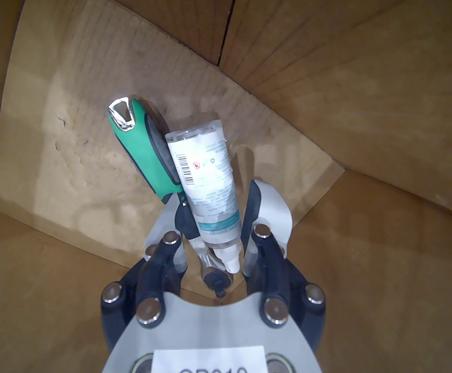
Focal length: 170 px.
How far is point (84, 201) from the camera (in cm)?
16.5
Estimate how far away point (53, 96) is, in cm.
12.5
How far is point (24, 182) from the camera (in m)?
0.15
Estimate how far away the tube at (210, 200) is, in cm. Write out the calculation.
Actual span ≈ 3.5 cm
Endpoints: (190, 206), (236, 193)
Span in the image = √((236 - 190)² + (206 - 193)²) = 48 px
Depth = focal length · actual span / span in the image = 170 · 3.5 / 48 = 12.4 cm
